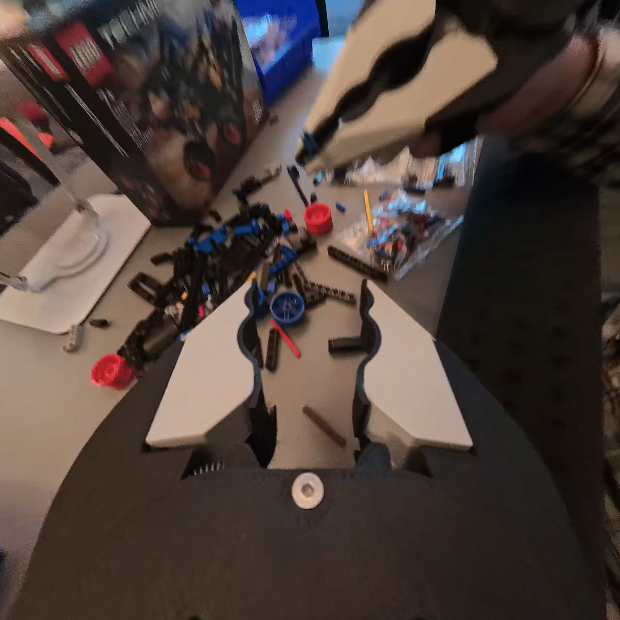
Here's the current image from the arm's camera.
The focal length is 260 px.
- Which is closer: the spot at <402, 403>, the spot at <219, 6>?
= spot at <402, 403>
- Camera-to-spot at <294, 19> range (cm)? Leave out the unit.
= 48.4
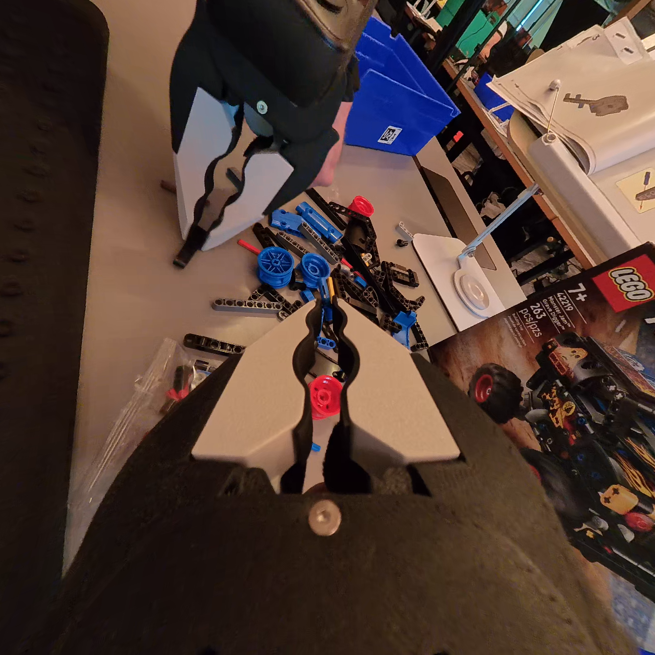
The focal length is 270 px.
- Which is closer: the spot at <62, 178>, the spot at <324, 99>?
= spot at <324, 99>
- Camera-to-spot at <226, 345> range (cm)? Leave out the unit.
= 19.8
